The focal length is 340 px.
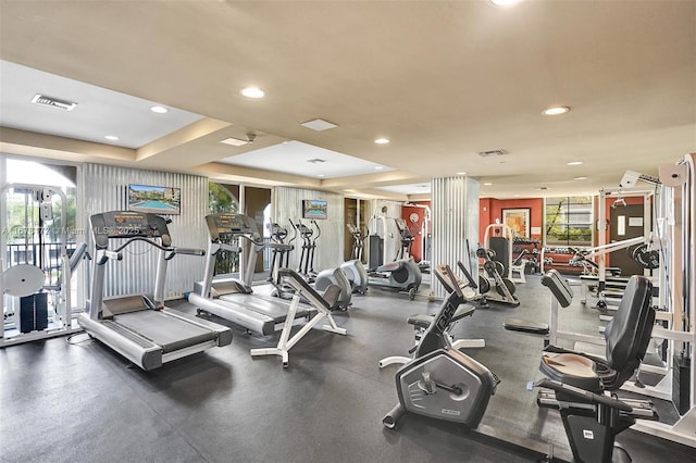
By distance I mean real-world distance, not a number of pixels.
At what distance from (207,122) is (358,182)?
4724mm

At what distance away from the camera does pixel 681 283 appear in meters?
2.80

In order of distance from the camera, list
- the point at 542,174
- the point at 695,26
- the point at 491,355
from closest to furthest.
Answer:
1. the point at 695,26
2. the point at 491,355
3. the point at 542,174

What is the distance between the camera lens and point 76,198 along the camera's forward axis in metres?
5.46

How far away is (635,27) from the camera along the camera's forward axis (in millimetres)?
1598

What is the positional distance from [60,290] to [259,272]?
15.8ft

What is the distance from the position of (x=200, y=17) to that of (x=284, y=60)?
511 millimetres

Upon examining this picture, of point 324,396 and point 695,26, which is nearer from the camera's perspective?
point 695,26

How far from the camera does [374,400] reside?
283 cm

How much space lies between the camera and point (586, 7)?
1.46 meters

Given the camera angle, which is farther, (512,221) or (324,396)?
(512,221)

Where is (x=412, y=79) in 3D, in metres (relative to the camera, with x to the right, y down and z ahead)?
(0.42, -0.99, 2.24)

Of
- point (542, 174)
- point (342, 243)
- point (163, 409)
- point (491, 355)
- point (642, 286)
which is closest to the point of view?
point (642, 286)

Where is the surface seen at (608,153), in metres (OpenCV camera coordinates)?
(3.33, -0.99, 4.40)

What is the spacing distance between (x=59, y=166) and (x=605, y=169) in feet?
28.6

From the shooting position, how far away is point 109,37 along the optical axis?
1763 millimetres

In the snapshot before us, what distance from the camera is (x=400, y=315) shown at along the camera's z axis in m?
5.53

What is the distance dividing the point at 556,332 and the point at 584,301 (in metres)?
3.92

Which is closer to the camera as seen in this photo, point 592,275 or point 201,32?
point 201,32

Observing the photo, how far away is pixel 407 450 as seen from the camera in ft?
7.21

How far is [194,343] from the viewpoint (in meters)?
3.51

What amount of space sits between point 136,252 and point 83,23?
5207 millimetres

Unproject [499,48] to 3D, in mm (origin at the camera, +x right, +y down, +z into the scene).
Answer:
(803, -970, 1824)
